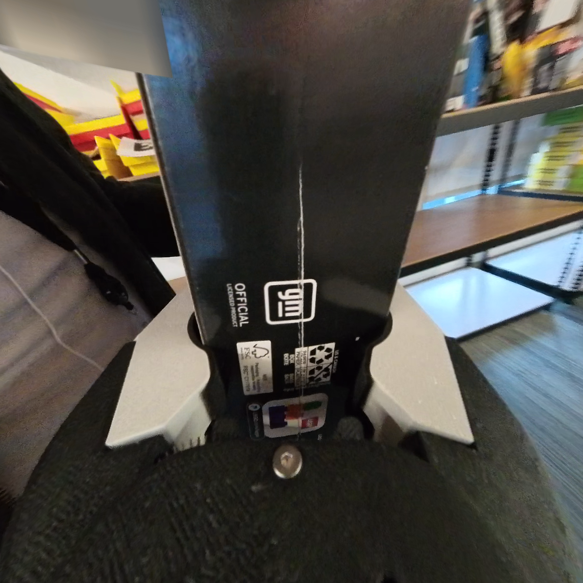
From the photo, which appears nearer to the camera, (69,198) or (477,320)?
(69,198)

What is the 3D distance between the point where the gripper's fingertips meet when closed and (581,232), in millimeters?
2120

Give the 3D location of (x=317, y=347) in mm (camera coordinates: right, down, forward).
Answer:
(9, 20, 87)

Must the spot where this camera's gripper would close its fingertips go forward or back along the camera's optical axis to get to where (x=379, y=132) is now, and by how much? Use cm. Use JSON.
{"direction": "back", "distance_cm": 9.7}

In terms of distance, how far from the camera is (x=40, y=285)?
17.3 cm

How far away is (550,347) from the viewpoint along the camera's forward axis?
1.343 m

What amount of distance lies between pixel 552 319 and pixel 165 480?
2.183m

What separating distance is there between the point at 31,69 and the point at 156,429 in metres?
1.526

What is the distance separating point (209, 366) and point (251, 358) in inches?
0.59

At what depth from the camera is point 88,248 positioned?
235mm

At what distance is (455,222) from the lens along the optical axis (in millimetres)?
1372

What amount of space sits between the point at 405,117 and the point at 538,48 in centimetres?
142.1

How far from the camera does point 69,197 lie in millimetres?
211

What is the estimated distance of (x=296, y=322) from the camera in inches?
3.13

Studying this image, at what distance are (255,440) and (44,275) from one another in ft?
0.632

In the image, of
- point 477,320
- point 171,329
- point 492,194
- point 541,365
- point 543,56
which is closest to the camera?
point 171,329

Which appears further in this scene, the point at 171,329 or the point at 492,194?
the point at 492,194

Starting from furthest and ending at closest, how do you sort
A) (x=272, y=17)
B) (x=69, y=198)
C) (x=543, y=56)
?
1. (x=543, y=56)
2. (x=69, y=198)
3. (x=272, y=17)

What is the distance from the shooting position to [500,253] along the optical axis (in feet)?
6.813

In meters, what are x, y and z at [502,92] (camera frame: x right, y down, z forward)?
(0.866, -0.816, 1.002)

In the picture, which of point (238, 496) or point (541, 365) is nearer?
point (238, 496)

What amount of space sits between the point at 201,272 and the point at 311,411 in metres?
0.076

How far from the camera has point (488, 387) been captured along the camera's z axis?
0.069 meters

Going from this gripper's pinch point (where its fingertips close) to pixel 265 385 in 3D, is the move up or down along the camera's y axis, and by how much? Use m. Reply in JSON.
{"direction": "down", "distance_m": 0.049}

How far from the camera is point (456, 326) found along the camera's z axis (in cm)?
148.1

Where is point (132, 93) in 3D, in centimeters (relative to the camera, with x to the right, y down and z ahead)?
(-52.0, -64.8, 79.9)

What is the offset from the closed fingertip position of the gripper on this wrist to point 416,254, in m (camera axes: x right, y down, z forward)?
(0.575, -0.157, 0.967)
